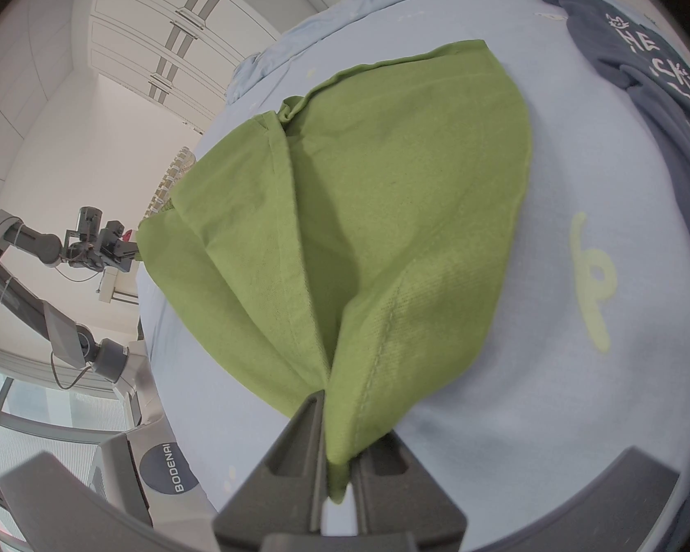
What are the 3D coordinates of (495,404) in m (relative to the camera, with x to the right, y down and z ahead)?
(0.054, 0.044, 0.058)

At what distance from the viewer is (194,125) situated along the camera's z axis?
5.299ft

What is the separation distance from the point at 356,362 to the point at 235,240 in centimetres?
12.3

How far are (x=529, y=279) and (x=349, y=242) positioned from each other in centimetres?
8.4

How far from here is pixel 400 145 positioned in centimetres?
10.5

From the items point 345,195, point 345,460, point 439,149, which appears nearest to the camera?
point 345,460

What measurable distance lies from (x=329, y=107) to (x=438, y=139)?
99 mm

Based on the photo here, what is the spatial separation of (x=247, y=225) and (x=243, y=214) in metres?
0.01

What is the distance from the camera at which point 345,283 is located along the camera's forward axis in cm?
10.3

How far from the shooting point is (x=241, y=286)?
12.4 centimetres

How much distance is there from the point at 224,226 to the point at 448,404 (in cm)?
18.1

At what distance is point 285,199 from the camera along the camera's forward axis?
12.3 centimetres

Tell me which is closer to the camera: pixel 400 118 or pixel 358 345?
pixel 358 345

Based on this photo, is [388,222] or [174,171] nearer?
[388,222]

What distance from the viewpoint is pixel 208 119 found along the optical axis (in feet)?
4.98

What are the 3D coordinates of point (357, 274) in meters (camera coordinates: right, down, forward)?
(0.006, -0.001, 0.102)

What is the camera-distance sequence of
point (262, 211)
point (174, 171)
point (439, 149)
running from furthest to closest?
point (174, 171)
point (262, 211)
point (439, 149)

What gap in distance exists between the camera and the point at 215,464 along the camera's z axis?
4.72 inches

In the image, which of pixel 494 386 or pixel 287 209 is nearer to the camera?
pixel 494 386

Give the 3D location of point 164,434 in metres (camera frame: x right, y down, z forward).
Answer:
(-0.232, 0.203, 0.174)

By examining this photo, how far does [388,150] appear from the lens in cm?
10.9

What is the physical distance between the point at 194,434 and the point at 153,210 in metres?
0.48

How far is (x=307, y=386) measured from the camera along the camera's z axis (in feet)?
0.31
